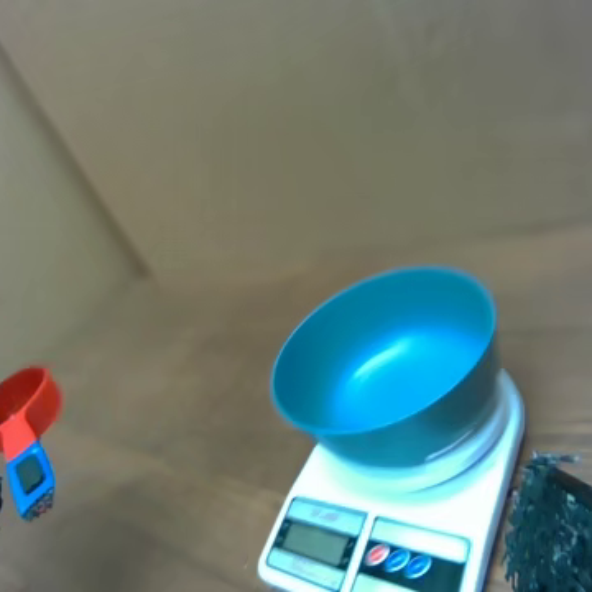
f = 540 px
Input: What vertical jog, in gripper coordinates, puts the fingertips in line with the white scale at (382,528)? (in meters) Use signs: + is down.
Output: +0.217
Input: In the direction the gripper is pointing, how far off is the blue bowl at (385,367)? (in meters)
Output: 0.307
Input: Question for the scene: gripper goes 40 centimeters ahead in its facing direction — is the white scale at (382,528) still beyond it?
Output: No.
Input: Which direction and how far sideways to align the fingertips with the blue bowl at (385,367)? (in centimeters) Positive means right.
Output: +10.0
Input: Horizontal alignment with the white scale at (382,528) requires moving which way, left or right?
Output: right
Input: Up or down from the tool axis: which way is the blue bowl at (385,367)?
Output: down
